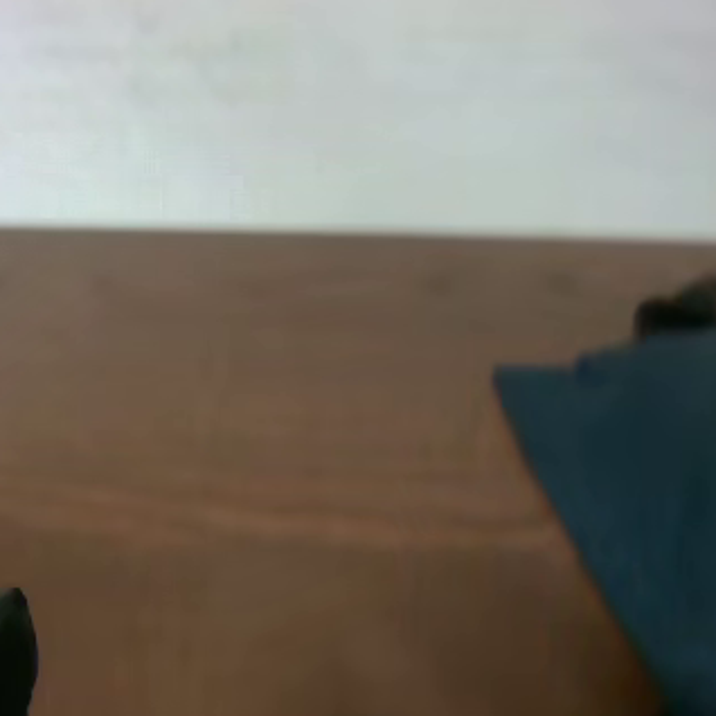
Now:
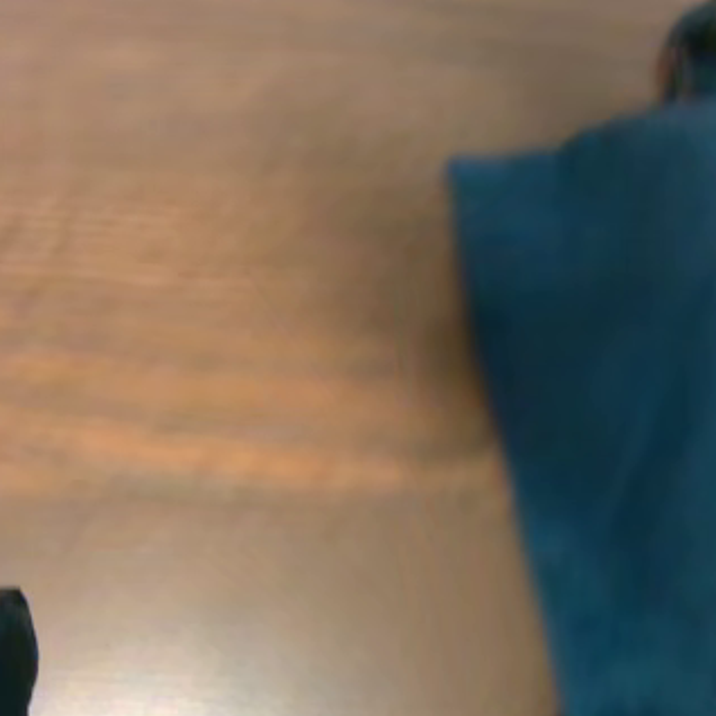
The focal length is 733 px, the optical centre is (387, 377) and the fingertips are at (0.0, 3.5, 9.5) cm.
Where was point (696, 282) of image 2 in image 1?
[697, 431]
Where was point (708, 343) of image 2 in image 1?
[712, 459]
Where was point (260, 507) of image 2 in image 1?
[362, 556]
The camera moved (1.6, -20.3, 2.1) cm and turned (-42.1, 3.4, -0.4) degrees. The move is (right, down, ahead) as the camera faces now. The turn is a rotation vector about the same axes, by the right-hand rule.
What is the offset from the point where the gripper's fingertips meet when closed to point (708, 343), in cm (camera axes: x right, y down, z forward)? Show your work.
Match in image 1: (712, 459)
Lens distortion: small
Without the rotation = (712, 459) rotated by (42.1, -3.4, 0.4) degrees = (725, -141)
Disparity in y = -141 - 343 = -484 px
Pixels from centre = -141 - 377 = -518 px
Depth = (focal length * move down - pixels from centre * move ahead) / disparity = (733 * (-20.3) - (-518) * 2.1) / (-484) = (-14879.9 - (-1087.8)) / (-484) = -13792.1 / (-484) = 28.5 cm
Right of the camera = (x - centre x) * depth / focal length = (708 - 387) * 28.5 / 733 = 12.5 cm
Down from the camera = (y - centre y) * depth / focal length = (343 - 377) * 28.5 / 733 = -1.3 cm
Offset = (right, down, depth) - fingertips = (12.5, -1.3, 28.5) - (0.0, 3.5, 9.5) = (12.5, -4.8, 19.0) cm
Between the fingers? no
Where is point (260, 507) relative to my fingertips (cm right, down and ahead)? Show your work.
Match in image 1: (362, 556)
Lens distortion: small
Without the rotation = (362, 556) rotated by (42.1, -3.4, 0.4) degrees = (312, -20)
Disparity in y = -20 - 507 = -527 px
Pixels from centre = -20 - 377 = -397 px
Depth = (focal length * move down - pixels from centre * move ahead) / disparity = (733 * (-20.3) - (-397) * 2.1) / (-527) = (-14879.9 - (-833.7)) / (-527) = -14046.2 / (-527) = 26.7 cm
Right of the camera = (x - centre x) * depth / focal length = (260 - 387) * 26.7 / 733 = -4.6 cm
Down from the camera = (y - centre y) * depth / focal length = (507 - 377) * 26.7 / 733 = 4.7 cm
Offset = (right, down, depth) - fingertips = (-4.6, 4.7, 26.7) - (0.0, 3.5, 9.5) = (-4.6, 1.2, 17.2) cm
Between the fingers? no
